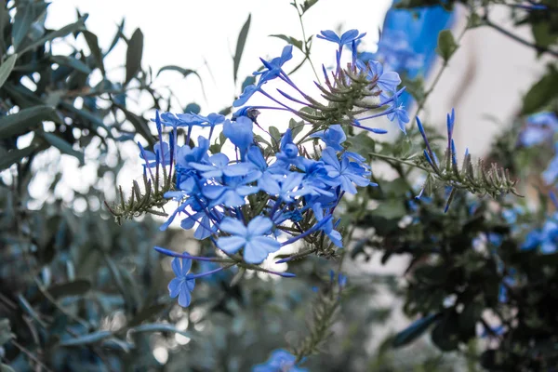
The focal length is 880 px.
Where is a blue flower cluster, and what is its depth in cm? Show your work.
Position in the image: (261, 175)
Edge pixels: (157, 249), (397, 76)
Apparent span = sqrt((397 - 157)^2 + (249 - 76)^2) = 296 px
True span: about 12.9 cm
Distance from the camera = focal length * true span / apparent span = 880 * 12.9 / 296 = 38.4 cm
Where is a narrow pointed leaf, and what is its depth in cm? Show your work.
Position in the image: (240, 46)
Edge pixels: (234, 82), (248, 15)
Apparent span = sqrt((248 - 234)^2 + (82 - 15)^2) = 68 px
True span: about 4.0 cm
Distance from the camera = focal length * true span / apparent span = 880 * 4.0 / 68 = 51.8 cm
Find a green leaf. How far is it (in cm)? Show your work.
Position in the image: (57, 33)
Edge pixels: (18, 52), (87, 16)
Apparent span = sqrt((87 - 18)^2 + (52 - 16)^2) = 78 px
True span: about 4.3 cm
Distance from the camera = focal length * true span / apparent span = 880 * 4.3 / 78 = 48.5 cm
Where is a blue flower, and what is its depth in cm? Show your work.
Position in the image: (221, 167)
Edge pixels: (190, 166), (254, 168)
Apparent span = sqrt((254 - 190)^2 + (168 - 166)^2) = 64 px
True span: about 2.7 cm
Distance from the camera = focal length * true span / apparent span = 880 * 2.7 / 64 = 37.1 cm
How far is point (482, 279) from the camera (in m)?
0.627
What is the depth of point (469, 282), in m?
0.632
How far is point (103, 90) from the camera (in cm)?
53.3
